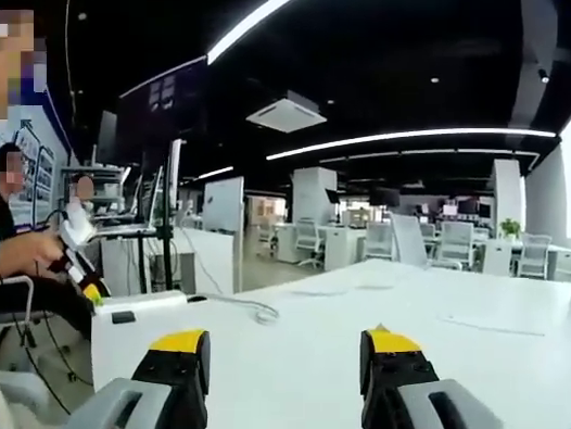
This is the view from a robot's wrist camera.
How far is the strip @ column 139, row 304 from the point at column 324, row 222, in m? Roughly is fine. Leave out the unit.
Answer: 4.40
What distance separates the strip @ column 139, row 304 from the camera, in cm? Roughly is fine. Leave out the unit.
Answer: 39
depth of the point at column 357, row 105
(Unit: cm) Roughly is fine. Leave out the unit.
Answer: 313
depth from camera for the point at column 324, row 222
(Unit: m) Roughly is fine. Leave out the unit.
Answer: 4.65
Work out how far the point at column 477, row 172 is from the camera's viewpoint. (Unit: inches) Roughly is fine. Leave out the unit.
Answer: 149
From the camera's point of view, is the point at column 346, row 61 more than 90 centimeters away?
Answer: yes
